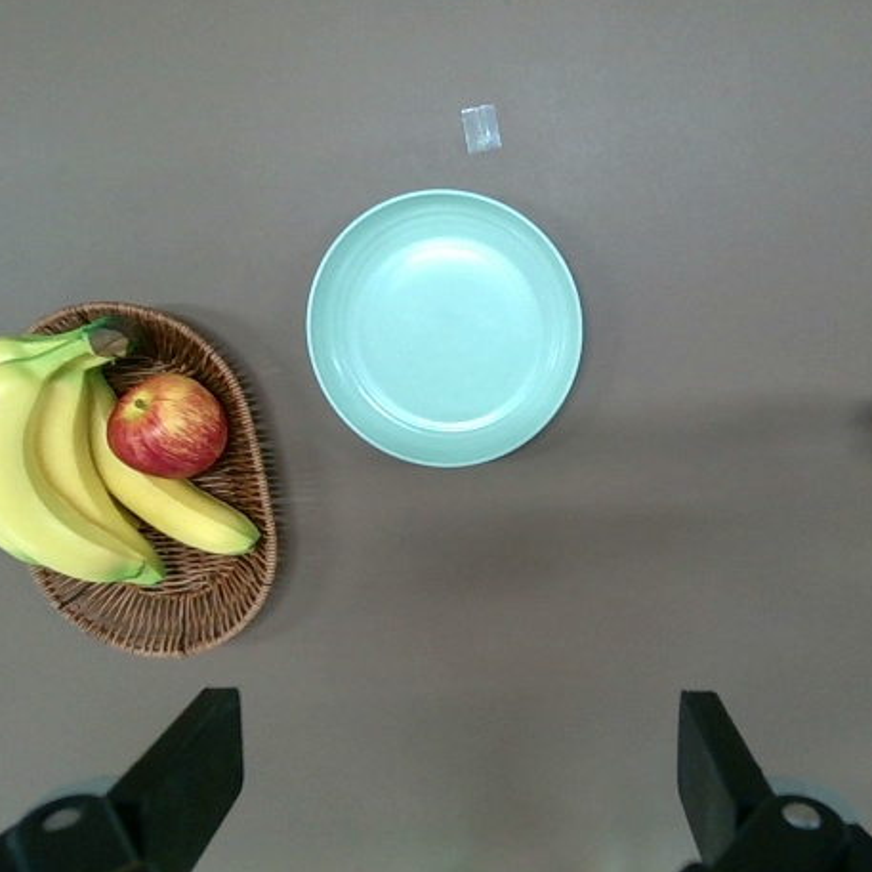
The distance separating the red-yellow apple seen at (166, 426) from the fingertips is forty-one centimetres.
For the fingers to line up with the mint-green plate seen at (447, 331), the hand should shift four centimetres left.
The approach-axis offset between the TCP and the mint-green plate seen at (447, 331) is thirty-nine centimetres.
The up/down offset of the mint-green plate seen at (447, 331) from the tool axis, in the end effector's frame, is ten centimetres up.
